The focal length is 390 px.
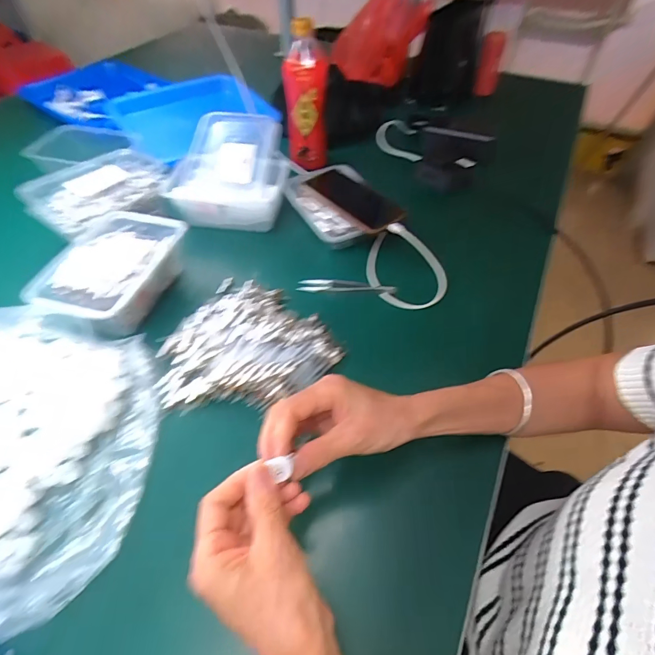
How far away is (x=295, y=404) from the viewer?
0.986 feet

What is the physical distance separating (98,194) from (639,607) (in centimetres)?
70.3

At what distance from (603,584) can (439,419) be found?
0.477 ft

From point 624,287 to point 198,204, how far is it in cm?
195.5

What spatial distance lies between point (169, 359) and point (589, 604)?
41.8cm

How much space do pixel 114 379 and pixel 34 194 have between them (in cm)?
31.5

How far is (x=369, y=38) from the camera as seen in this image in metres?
0.88

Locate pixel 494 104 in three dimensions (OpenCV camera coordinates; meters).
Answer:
(0.425, -0.567, 0.982)

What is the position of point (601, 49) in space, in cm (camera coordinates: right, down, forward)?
(120.3, -122.1, 169.1)

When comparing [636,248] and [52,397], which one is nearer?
[52,397]

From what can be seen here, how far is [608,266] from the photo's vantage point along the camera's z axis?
1896mm

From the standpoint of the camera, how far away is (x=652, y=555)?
8.85 inches

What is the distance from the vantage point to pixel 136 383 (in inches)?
16.89

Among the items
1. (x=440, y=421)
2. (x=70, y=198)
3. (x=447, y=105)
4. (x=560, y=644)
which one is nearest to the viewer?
(x=560, y=644)

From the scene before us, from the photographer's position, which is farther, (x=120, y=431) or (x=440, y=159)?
(x=440, y=159)

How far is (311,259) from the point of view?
634 mm

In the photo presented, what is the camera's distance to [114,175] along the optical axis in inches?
23.20

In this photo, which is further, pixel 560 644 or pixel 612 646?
pixel 560 644

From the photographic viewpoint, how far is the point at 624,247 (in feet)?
6.25

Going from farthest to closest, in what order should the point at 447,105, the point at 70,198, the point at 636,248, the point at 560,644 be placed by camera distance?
the point at 636,248
the point at 447,105
the point at 70,198
the point at 560,644

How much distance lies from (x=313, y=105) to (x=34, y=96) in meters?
0.69

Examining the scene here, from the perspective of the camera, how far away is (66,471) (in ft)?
1.23

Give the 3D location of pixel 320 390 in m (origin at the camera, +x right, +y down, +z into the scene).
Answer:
(-0.005, 0.050, 0.308)
